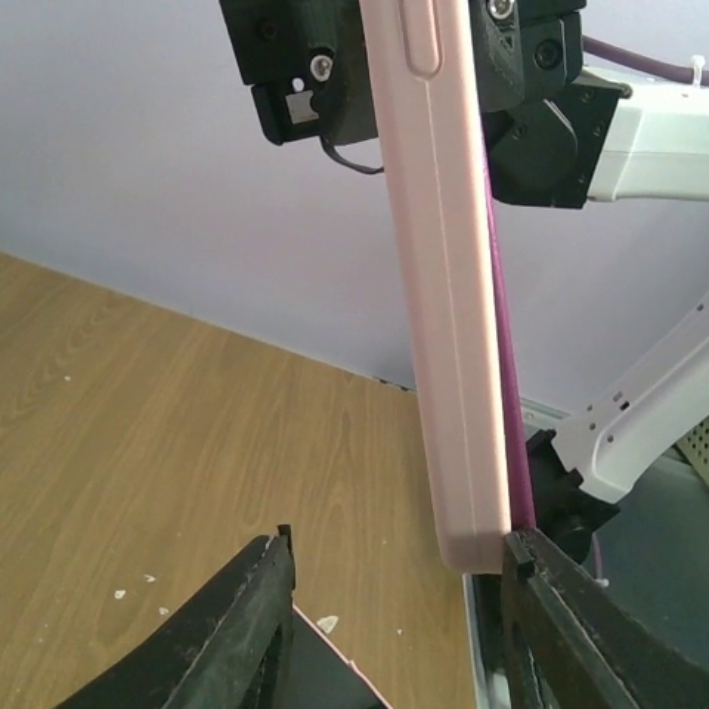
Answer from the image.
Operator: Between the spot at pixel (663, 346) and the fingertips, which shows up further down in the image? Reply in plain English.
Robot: In the image, the fingertips appear further down.
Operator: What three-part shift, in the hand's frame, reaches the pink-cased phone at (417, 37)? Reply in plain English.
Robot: 0.2 cm to the right, 7.7 cm up and 0.8 cm forward from the fingertips.
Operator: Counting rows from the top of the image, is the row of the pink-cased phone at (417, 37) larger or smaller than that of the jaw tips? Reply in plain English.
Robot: The row number is smaller for the pink-cased phone at (417, 37).
